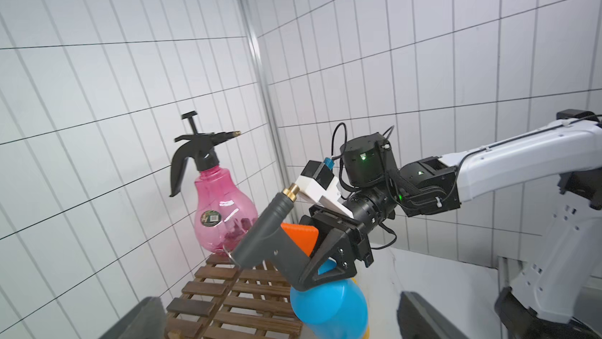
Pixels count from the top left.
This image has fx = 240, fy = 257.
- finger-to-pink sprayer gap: 0.424 m
